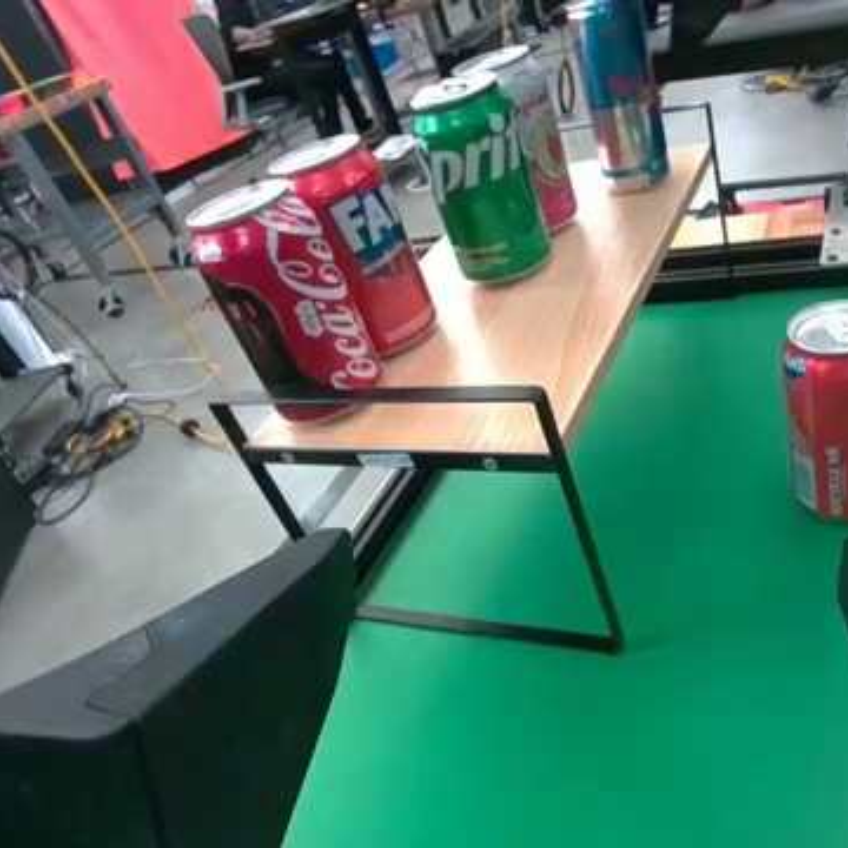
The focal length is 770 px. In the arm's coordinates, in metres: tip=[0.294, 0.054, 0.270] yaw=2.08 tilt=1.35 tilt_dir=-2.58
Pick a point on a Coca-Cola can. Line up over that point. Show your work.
Coca-Cola can: at (265, 250)
Spot straight below the gripper: below the image
Offset right in the image: about -0.145 m
Offset up in the image: about 0.271 m
Image right, in the arm's axes = (cos(yaw), sin(yaw)) = (cos(2.08), sin(2.08)) = (-0.487, 0.873)
Image up, in the arm's axes = (-sin(yaw), cos(yaw)) = (-0.873, -0.487)
Move = offset right * image right + offset up * image up = -0.145 * (-0.487, 0.873) + 0.271 * (-0.873, -0.487) = (-0.166, -0.259) m
New position = tip + move = (0.294, 0.054) + (-0.166, -0.259) = (0.128, -0.205) m
Distance to move = sqrt((-0.166)^2 + (-0.259)^2) = 0.308 m
Lined up before the move (within 0.02 m)? 0.308 >= 0.02, so no
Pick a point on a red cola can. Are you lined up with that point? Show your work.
Red cola can: at (844, 349)
Spot straight below the gripper: below the image
Offset right in the image: about 0.122 m
Offset up in the image: about 0.274 m
Image right, in the arm's axes = (cos(yaw), sin(yaw)) = (cos(2.08), sin(2.08)) = (-0.487, 0.873)
Image up, in the arm's axes = (-sin(yaw), cos(yaw)) = (-0.873, -0.487)
Move = offset right * image right + offset up * image up = 0.122 * (-0.487, 0.873) + 0.274 * (-0.873, -0.487) = (-0.299, -0.027) m
New position = tip + move = (0.294, 0.054) + (-0.299, -0.027) = (-0.005, 0.027) m
Distance to move = sqrt((-0.299)^2 + (-0.027)^2) = 0.300 m
Lined up (within 0.02 m)? 0.300 >= 0.02, so no
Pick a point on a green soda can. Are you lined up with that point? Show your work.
Green soda can: at (467, 121)
Spot straight below the gripper: below the image
Offset right in the image: about -0.049 m
Offset up in the image: about 0.388 m
Image right, in the arm's axes = (cos(yaw), sin(yaw)) = (cos(2.08), sin(2.08)) = (-0.487, 0.873)
Image up, in the arm's axes = (-sin(yaw), cos(yaw)) = (-0.873, -0.487)
Move = offset right * image right + offset up * image up = -0.049 * (-0.487, 0.873) + 0.388 * (-0.873, -0.487) = (-0.315, -0.232) m
New position = tip + move = (0.294, 0.054) + (-0.315, -0.232) = (-0.021, -0.178) m
Distance to move = sqrt((-0.315)^2 + (-0.232)^2) = 0.391 m
Lined up (within 0.02 m)? 0.391 >= 0.02, so no
